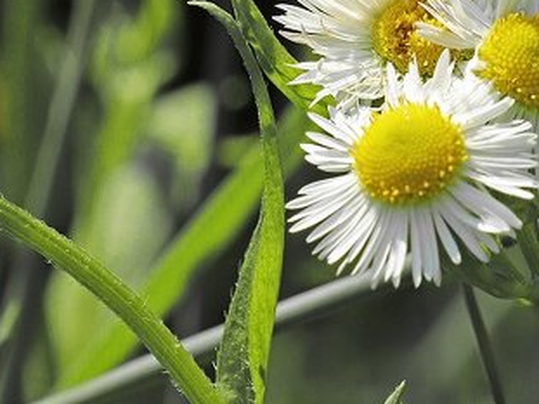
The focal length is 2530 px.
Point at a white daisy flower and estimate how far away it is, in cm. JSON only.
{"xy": [415, 177], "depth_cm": 17.8}
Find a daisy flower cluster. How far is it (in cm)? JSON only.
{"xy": [408, 51], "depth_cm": 18.5}
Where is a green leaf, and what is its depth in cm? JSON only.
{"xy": [255, 271], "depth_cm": 19.3}
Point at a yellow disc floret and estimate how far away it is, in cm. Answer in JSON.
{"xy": [409, 155], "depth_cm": 17.7}
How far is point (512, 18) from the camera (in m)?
0.181
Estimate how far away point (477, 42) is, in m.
0.180
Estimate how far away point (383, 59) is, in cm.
18.6
